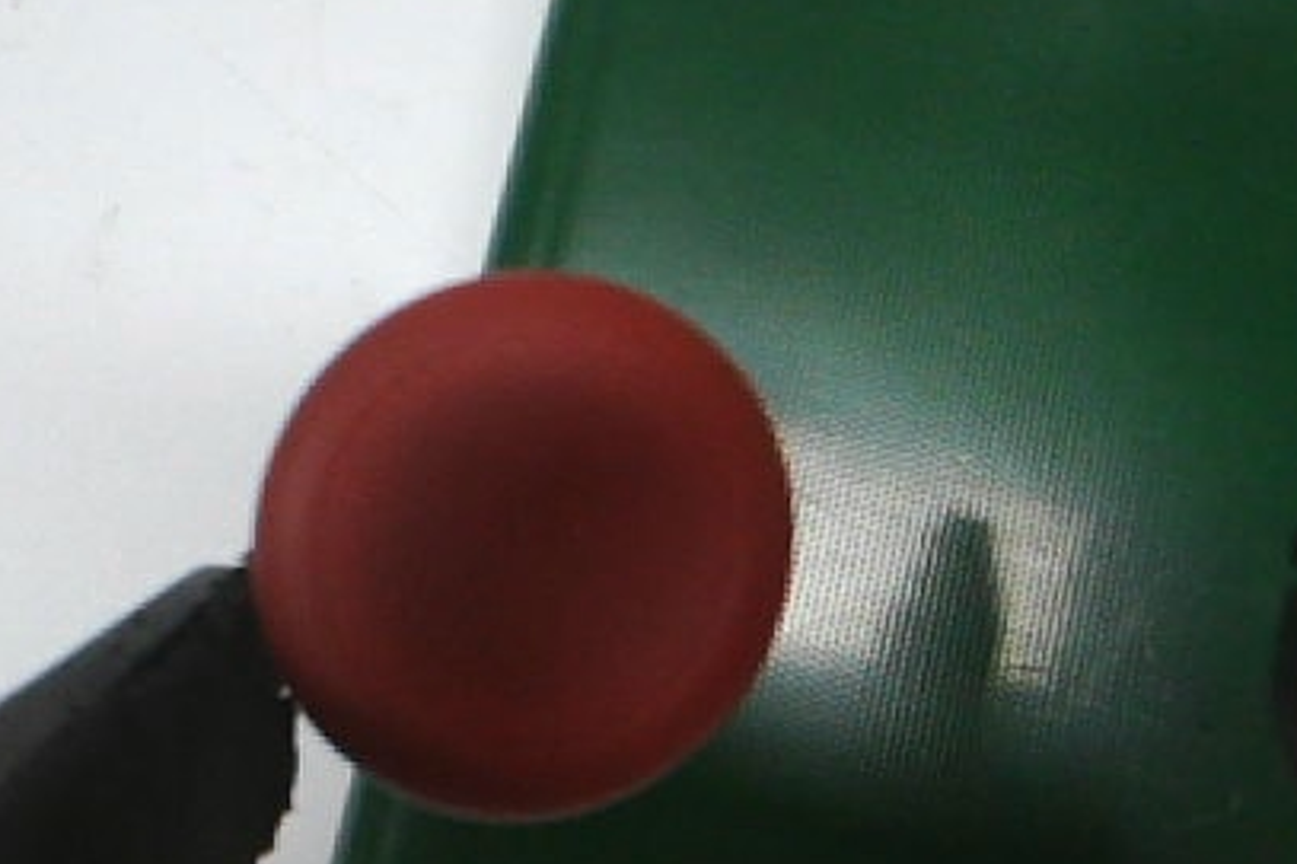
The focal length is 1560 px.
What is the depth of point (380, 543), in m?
0.110
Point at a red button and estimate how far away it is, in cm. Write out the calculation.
Pixel: (524, 527)
Opposite edges: (331, 739), (718, 351)
Size in pixels = √((718 − 331)² + (739 − 351)²) = 548 px
True size ≈ 3.8 cm
Depth = focal length × true size ÷ size in pixels = 1560 × 3.8 ÷ 548 = 10.8 cm
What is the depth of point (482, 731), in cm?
10.9
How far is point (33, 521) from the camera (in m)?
0.247
